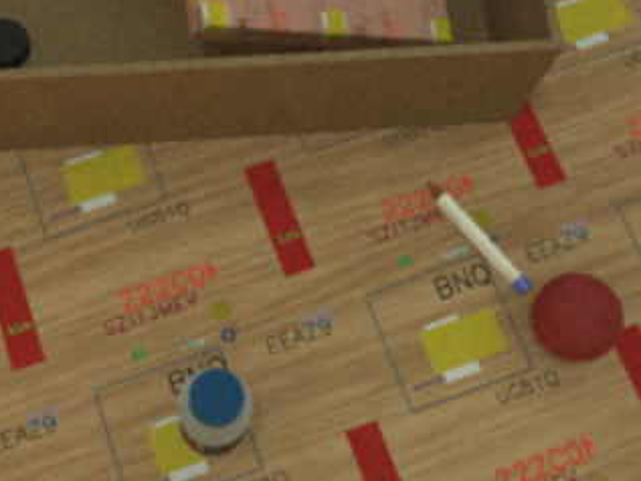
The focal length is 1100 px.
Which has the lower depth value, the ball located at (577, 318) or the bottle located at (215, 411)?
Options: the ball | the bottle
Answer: the bottle
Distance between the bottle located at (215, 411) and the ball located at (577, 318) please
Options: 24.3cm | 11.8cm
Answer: 24.3cm
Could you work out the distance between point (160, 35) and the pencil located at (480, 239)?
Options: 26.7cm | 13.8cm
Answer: 26.7cm
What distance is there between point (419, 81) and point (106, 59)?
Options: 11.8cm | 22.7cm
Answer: 22.7cm
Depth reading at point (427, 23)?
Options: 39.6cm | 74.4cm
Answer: 74.4cm
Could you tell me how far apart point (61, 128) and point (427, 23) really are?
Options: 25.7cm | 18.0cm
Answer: 25.7cm
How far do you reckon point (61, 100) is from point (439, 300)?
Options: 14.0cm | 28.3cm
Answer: 28.3cm
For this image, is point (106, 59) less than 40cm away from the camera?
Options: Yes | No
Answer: No
